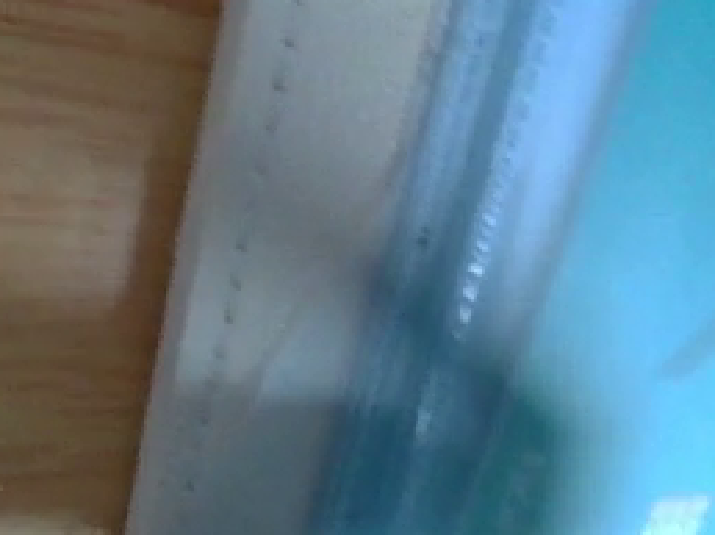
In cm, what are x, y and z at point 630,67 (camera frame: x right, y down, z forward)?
(2.2, -1.6, 8.5)

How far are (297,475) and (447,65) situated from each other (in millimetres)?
36

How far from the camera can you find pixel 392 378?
89mm

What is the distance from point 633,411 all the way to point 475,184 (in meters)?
0.03

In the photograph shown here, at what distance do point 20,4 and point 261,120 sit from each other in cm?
1.7

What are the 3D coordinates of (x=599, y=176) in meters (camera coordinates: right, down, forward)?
(0.020, -0.008, 0.088)

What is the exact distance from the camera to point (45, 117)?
0.240 feet

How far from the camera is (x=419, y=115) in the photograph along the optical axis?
0.266 feet

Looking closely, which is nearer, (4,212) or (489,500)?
(4,212)

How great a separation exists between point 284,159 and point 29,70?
1.8 cm

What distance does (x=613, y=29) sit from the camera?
0.08 meters

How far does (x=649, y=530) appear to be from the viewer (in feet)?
0.36

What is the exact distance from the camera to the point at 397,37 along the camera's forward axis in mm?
78

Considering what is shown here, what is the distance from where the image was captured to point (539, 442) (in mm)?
97

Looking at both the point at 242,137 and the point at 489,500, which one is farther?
the point at 489,500

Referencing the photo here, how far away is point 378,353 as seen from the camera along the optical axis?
0.289 ft

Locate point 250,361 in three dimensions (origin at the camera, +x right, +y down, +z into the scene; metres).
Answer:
(-0.008, 0.007, 0.085)

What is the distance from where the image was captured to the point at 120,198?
0.08 metres

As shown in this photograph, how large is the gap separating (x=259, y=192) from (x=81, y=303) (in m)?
0.01

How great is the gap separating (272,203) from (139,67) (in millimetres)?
13
